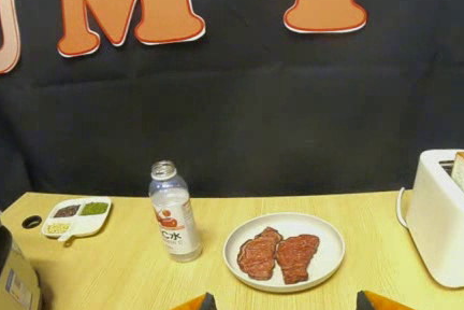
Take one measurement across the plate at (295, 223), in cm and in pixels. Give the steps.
True size ≈ 19.0 cm
Edge pixels: (222, 252), (344, 252)
Size in pixels = 344 - 222 = 122 px
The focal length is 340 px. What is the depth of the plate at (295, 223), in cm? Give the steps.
Distance = focal length · true size / size in pixels = 340 · 19.0 / 122 = 53.0 cm
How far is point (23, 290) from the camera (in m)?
0.31
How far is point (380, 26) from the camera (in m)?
0.58
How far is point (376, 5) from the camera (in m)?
0.56
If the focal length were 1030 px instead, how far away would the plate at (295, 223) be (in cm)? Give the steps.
Distance = focal length · true size / size in pixels = 1030 · 19.0 / 122 = 160.4 cm
